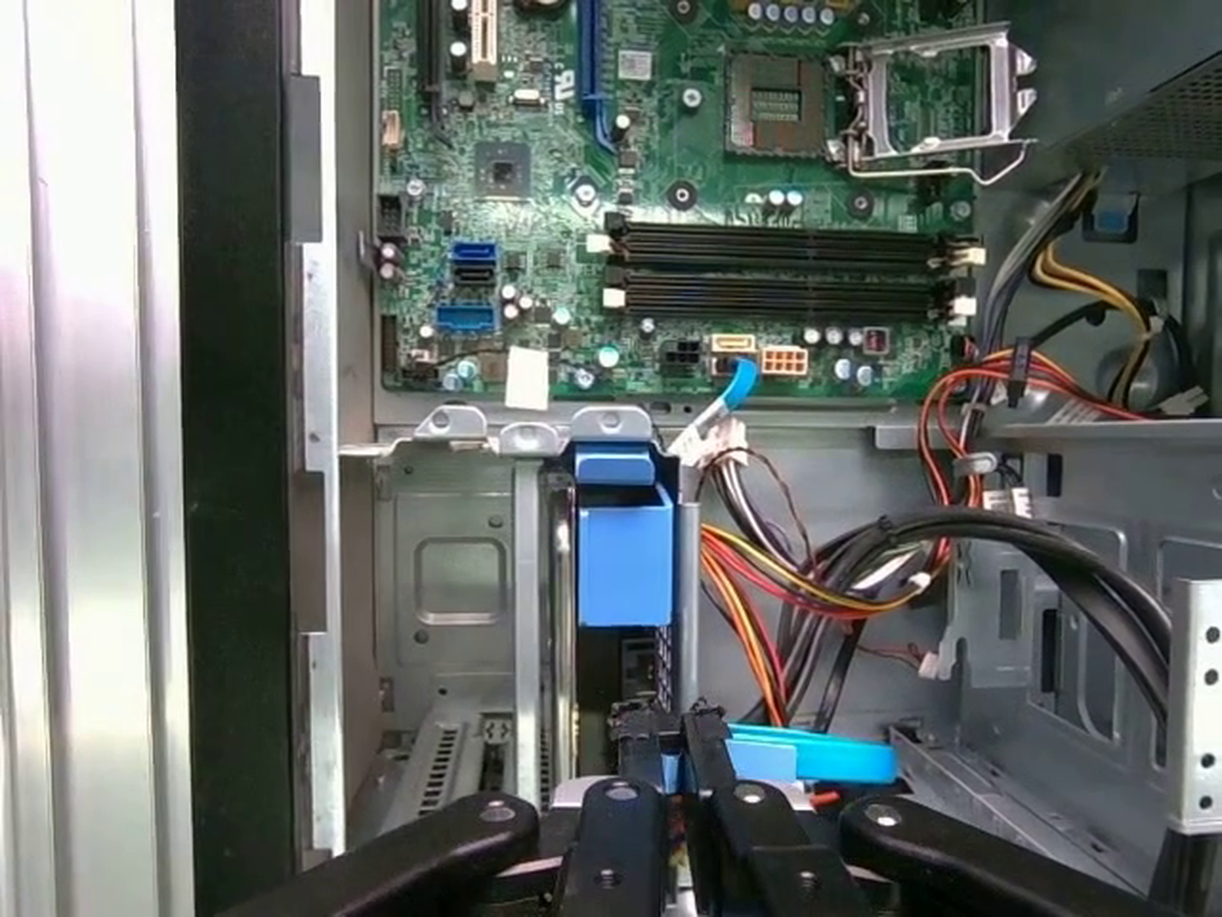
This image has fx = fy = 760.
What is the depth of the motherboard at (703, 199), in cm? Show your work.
True span ≈ 24.1 cm
Edges: (377, 199), (972, 199)
Span in the image = 972 - 377 = 595 px
Depth = focal length × true span / span in the image = 760 × 24.1 / 595 = 30.8 cm
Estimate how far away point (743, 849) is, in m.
0.096
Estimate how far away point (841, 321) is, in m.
0.308
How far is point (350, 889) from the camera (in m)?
0.089
